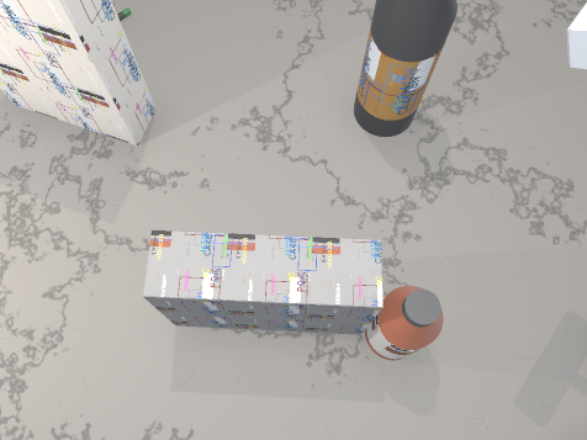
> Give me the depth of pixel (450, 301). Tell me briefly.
The depth is 61.3cm.
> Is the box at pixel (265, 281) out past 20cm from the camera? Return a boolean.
True
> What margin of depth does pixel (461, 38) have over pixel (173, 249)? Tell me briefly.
Pixel (461, 38) is 26.2cm farther back.
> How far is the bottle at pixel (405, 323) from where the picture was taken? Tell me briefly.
I'd estimate 47.8cm.
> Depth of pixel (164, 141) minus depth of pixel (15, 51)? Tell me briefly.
Pixel (164, 141) is farther by 12.6cm.
